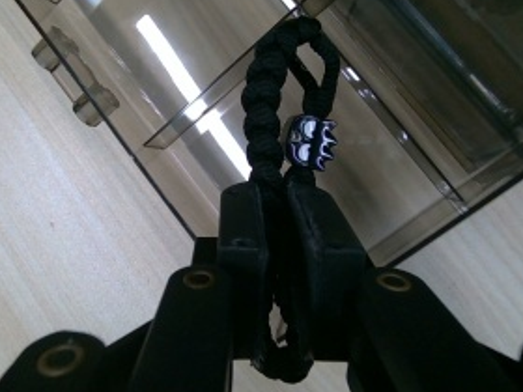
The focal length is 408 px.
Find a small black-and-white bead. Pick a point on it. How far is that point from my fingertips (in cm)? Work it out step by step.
Where the fingertips would meet: pixel (262, 208), depth ~ 11.2 cm
Small black-and-white bead: pixel (313, 143), depth ~ 9.7 cm
Ahead = object depth - fingertip depth = 9.7 - 11.2 = -1.5 cm
Right of the fingertips ~ 1.1 cm
Down from the fingertips ~ -1.6 cm
Total distance = sqrt(ahead**2 + right**2 + down**2) = sqrt((-1.5)**2 + 1.1**2 + (-1.6)**2) = 2.5 cm
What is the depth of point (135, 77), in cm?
16.9
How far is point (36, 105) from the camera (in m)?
0.172
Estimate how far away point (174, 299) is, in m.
0.064
